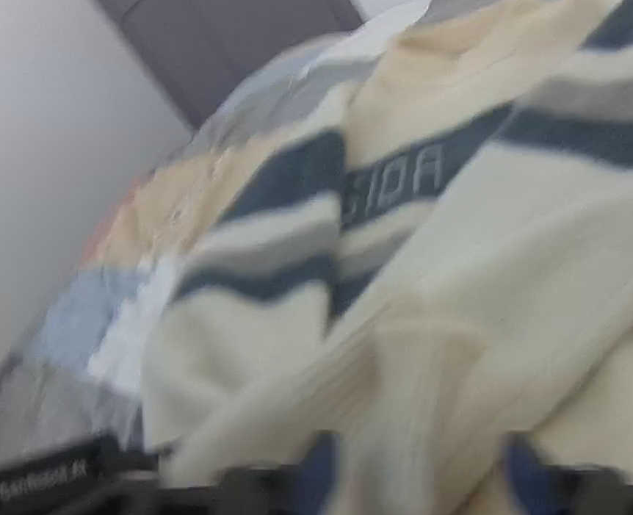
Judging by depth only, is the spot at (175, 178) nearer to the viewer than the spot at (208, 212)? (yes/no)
No.

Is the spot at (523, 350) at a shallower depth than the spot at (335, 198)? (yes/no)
Yes.

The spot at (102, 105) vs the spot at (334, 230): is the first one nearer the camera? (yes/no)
No.

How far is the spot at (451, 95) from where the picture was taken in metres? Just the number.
0.442

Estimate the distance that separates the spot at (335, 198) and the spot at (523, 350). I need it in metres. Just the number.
0.212

